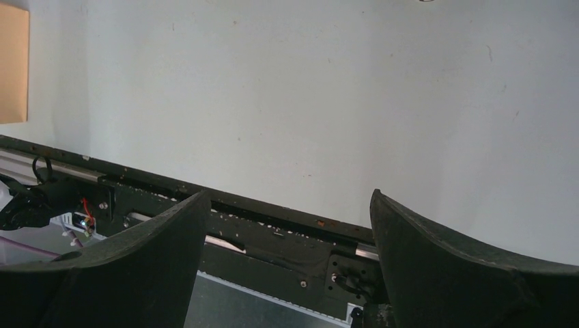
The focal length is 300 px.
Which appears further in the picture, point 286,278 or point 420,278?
point 286,278

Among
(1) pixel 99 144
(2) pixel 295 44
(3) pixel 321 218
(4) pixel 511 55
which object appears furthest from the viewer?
(1) pixel 99 144

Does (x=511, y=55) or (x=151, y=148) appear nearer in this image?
(x=511, y=55)

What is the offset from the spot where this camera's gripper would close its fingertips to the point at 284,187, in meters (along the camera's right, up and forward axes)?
(-0.009, -0.017, 0.282)

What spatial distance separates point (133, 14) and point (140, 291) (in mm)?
510

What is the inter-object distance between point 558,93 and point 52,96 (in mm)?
779

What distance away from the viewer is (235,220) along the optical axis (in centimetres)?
46.8

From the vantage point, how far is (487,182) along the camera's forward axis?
1.128 feet

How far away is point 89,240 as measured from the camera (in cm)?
59.5

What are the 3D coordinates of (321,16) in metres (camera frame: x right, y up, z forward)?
(0.038, 0.186, 0.368)

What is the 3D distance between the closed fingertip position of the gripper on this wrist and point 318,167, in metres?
0.26

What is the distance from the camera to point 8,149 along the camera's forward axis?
633 millimetres

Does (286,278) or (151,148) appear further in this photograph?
(151,148)

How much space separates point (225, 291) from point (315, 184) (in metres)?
0.25

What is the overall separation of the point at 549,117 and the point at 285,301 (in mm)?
421

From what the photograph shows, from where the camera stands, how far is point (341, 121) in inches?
15.17

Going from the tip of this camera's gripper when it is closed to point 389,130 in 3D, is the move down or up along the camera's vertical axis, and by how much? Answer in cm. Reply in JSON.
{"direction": "up", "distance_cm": 5.9}

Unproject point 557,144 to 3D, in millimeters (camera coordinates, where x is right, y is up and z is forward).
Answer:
(287, 21, 315)

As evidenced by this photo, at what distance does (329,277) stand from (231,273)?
0.17 m

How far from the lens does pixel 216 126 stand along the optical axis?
0.45m

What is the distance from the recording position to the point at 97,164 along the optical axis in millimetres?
554

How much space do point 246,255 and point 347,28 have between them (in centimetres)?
36.2

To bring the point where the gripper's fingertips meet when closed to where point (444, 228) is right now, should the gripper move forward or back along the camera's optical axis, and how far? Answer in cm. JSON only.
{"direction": "back", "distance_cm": 5.2}

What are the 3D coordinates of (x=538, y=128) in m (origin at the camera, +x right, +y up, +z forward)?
(0.269, 0.039, 0.317)

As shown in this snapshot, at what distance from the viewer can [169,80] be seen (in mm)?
461

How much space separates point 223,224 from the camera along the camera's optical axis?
47.7cm

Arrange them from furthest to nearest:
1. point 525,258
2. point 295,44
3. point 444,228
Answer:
point 295,44 > point 444,228 > point 525,258
